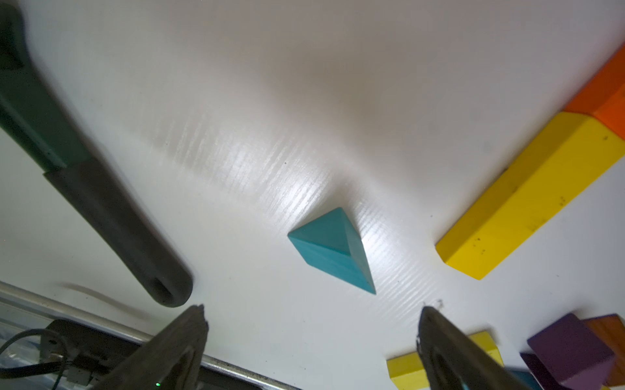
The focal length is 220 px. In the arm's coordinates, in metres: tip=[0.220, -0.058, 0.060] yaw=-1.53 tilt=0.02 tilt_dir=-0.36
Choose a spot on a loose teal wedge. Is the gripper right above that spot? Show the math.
Loose teal wedge: pixel (333, 251)
Where the gripper would land: (311, 256)
Gap right in the image ≈ 0.011 m
Gap up in the image ≈ 0.014 m
Image right, in the arm's axes = (cos(yaw), sin(yaw)) = (cos(-1.53), sin(-1.53)) = (0.041, -0.999)
Image up, in the arm's axes = (-sin(yaw), cos(yaw)) = (0.999, 0.041)
Move = gap right × image right + gap up × image up = 0.011 × (0.041, -0.999) + 0.014 × (0.999, 0.041) = (0.014, -0.010) m
Target = tip + move = (0.220, -0.058) + (0.014, -0.010) = (0.234, -0.068) m
Distance to move = √(0.014² + (-0.010)²) = 0.017 m
Lined up (within 0.02 m)? 0.017 < 0.02, so yes
